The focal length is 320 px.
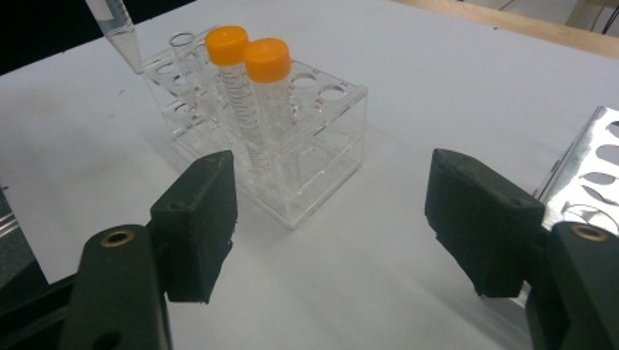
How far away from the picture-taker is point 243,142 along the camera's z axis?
19.7 cm

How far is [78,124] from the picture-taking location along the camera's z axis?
1.035 feet

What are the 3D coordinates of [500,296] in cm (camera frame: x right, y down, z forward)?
(4.6, 2.9, 7.5)

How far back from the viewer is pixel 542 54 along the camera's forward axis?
34.0 centimetres

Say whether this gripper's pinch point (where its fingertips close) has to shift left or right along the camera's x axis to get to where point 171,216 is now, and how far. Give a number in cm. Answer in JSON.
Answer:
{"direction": "left", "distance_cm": 3.9}

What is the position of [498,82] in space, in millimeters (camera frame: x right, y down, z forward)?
(188, -92, 313)

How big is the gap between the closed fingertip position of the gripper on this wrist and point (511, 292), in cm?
5.8

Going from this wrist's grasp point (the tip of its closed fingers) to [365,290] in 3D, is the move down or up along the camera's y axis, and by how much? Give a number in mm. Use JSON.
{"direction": "down", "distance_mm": 63}

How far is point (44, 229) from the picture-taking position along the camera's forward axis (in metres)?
0.236

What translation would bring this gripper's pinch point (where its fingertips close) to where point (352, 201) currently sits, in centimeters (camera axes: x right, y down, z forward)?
(2.3, 1.3, 12.0)

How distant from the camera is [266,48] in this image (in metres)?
0.140

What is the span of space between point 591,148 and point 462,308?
106 millimetres

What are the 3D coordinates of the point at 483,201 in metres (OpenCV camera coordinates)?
(0.042, 0.007, 0.076)

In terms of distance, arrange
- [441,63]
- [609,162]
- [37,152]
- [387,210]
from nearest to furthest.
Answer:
[609,162]
[387,210]
[37,152]
[441,63]

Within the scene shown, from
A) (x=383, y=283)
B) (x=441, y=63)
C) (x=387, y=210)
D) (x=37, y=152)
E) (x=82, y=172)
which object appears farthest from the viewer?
(x=441, y=63)

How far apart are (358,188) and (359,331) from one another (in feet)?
0.330

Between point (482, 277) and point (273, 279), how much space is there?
143mm

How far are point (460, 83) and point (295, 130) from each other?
0.220 metres

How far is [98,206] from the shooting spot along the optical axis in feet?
0.809

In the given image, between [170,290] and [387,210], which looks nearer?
[170,290]

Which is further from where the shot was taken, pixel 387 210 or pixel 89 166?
pixel 89 166

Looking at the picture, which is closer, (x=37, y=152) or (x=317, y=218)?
(x=317, y=218)

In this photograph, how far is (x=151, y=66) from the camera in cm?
23.7

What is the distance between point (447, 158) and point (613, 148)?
125 millimetres

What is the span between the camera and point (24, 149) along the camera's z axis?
11.66 inches

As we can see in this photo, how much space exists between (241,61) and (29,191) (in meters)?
0.237

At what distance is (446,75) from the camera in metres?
0.328
